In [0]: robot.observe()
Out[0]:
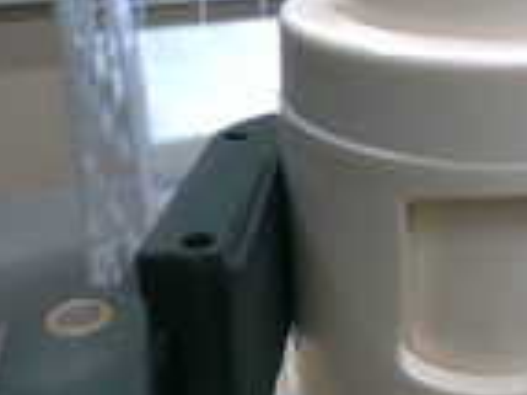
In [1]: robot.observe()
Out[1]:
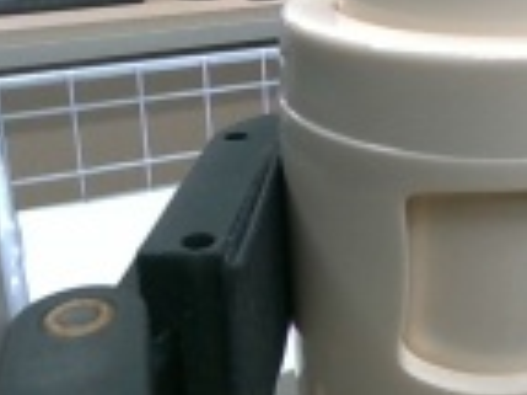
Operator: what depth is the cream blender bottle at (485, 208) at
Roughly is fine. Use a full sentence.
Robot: The picture puts the cream blender bottle at (485, 208) at a depth of 0.07 metres.
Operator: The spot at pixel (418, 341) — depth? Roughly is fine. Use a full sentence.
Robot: Relative to the camera, the spot at pixel (418, 341) sits at a depth of 0.08 metres.
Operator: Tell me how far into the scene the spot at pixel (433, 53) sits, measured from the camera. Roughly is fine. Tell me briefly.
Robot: The spot at pixel (433, 53) sits 0.07 metres from the camera.
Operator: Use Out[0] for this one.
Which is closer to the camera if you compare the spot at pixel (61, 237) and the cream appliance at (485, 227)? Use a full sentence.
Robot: Looking at the spot at pixel (61, 237) and the cream appliance at (485, 227), what sits nearer the lens is the cream appliance at (485, 227).
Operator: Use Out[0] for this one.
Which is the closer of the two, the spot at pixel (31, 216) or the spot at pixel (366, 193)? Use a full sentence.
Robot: Depth-wise, of the spot at pixel (31, 216) and the spot at pixel (366, 193), the nearer is the spot at pixel (366, 193).
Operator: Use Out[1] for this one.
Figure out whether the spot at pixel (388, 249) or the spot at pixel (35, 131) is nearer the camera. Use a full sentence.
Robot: For the spot at pixel (35, 131) versus the spot at pixel (388, 249), closer to the camera is the spot at pixel (388, 249).
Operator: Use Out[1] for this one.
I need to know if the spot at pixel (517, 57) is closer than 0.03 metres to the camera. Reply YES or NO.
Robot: NO
